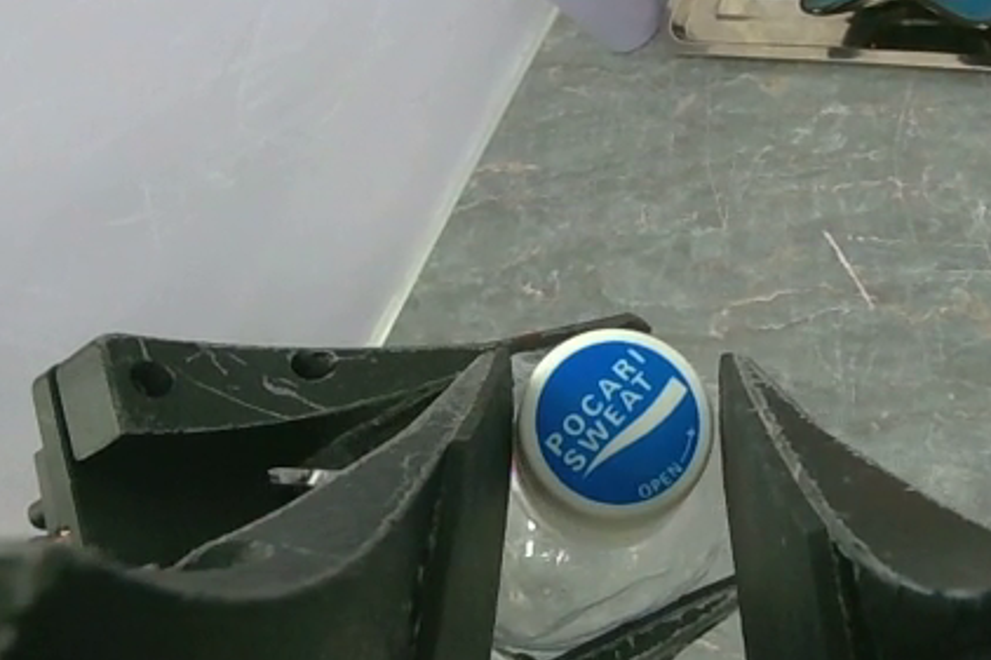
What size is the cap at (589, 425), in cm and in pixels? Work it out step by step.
Real size ≈ 2.9 cm
Opposite edges: (517, 425), (712, 425)
Size in the image = 712 − 517 = 195 px
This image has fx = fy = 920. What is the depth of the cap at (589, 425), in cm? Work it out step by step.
Distance = focal length × real size ÷ size in the image = 920 × 2.9 ÷ 195 = 13.7 cm
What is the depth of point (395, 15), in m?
0.814
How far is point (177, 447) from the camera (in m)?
0.177
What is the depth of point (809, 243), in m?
0.619
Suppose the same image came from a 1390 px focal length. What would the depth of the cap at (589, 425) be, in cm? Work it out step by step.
Distance = focal length × real size ÷ size in the image = 1390 × 2.9 ÷ 195 = 20.7 cm
